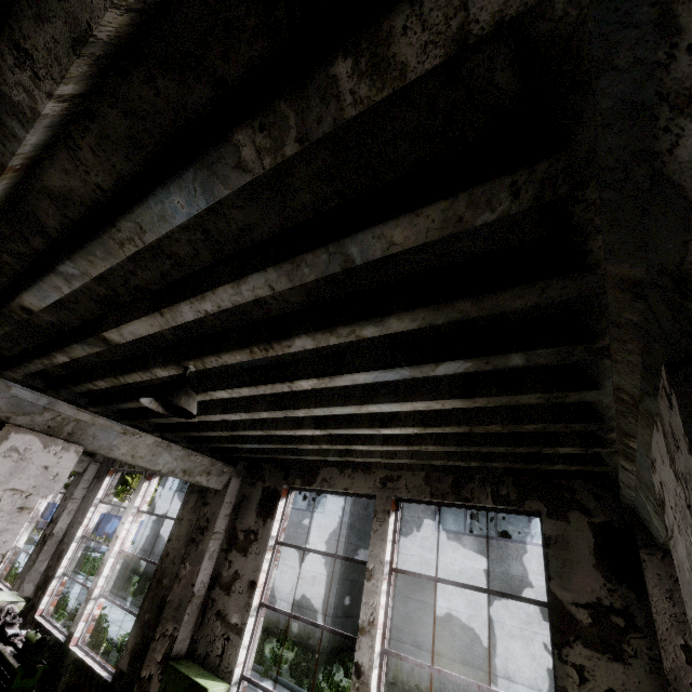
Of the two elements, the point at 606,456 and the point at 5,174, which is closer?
the point at 5,174

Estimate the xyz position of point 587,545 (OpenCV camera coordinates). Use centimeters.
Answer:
(228, 188, 326)

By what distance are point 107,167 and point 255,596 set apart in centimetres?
549

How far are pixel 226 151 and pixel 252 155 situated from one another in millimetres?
93

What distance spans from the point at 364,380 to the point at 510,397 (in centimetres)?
99

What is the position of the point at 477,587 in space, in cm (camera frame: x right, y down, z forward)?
(139, 255, 365)

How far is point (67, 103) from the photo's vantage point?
4.02 ft

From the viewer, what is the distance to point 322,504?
116 ft

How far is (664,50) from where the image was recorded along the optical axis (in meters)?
0.57

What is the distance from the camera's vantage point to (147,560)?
6.64 meters

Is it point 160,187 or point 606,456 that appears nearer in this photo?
point 160,187

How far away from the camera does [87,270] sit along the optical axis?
6.48 feet

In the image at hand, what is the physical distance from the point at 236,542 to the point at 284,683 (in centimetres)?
776

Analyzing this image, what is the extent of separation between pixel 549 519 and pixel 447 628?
11.2m

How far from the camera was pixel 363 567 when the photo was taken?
15938mm

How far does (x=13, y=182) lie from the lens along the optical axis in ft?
5.29

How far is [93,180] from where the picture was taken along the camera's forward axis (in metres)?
1.61

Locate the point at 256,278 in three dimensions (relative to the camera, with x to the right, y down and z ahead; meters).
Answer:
(-0.45, -0.34, 1.74)

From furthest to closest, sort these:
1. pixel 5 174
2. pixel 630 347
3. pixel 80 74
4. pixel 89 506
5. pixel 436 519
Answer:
pixel 436 519 → pixel 89 506 → pixel 5 174 → pixel 630 347 → pixel 80 74

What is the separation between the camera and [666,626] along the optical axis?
8.55 ft

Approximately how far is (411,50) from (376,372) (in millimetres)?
1763

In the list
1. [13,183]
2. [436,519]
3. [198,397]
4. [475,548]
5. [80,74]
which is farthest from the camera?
[436,519]

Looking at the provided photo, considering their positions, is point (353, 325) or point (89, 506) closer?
point (353, 325)
